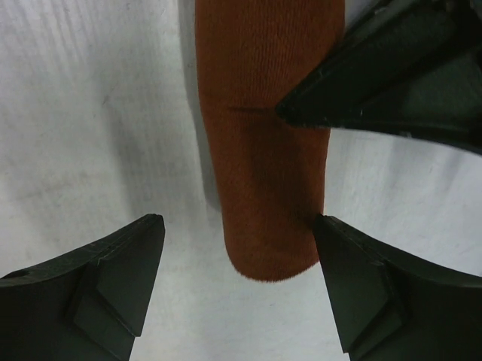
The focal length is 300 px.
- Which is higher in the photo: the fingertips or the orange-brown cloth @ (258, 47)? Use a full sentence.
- The orange-brown cloth @ (258, 47) is higher in the photo.
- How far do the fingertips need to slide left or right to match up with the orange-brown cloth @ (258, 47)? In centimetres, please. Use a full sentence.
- Taken left-right from the claw, the orange-brown cloth is located 1.0 cm right.
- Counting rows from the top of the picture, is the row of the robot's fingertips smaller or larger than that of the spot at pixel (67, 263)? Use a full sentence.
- The row number is smaller for the robot's fingertips.
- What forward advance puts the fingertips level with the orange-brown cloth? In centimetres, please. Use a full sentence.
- Along the tool axis, the orange-brown cloth sits beyond the tool tip by 2.9 cm.
